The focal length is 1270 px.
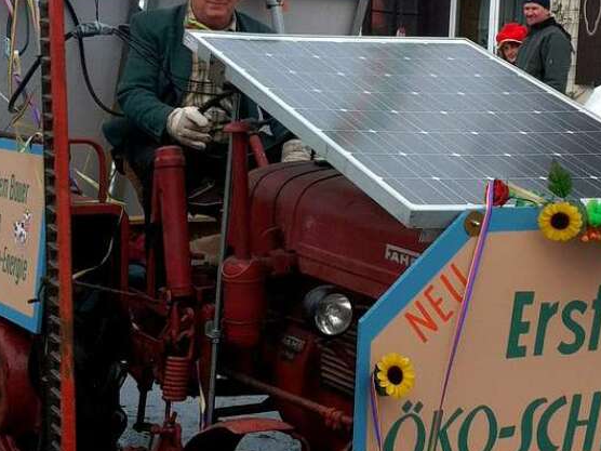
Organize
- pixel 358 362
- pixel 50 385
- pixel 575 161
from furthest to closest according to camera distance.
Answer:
pixel 50 385 → pixel 575 161 → pixel 358 362

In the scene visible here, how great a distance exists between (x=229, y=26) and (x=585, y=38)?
10.3 metres

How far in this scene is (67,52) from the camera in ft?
16.1

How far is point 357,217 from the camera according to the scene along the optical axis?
10.5 ft

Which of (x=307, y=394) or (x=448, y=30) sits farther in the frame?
(x=448, y=30)

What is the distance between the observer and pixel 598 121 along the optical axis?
3524mm

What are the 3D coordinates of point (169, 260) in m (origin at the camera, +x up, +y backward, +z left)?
(-0.10, -3.60, 0.37)

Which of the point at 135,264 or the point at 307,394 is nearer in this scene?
the point at 307,394

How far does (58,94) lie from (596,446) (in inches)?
71.4

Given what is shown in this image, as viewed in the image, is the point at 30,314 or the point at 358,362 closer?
the point at 358,362

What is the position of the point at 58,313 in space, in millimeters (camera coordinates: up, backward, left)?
(-262, -3820, 725)

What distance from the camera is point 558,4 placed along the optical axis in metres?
14.5

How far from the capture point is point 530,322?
2.85 m

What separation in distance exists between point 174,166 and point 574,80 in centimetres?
1118

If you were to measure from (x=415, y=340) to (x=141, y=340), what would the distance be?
1.54 meters

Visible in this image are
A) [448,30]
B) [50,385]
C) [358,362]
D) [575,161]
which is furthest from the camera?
[448,30]

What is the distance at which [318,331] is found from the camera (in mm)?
3202

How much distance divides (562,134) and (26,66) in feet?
7.59

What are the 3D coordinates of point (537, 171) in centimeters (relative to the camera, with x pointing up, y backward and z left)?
(13, -305, -57)

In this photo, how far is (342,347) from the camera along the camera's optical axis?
3318 mm

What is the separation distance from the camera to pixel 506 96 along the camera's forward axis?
3540 mm

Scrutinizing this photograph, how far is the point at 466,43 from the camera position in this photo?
3969 millimetres

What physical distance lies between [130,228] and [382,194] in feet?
5.98
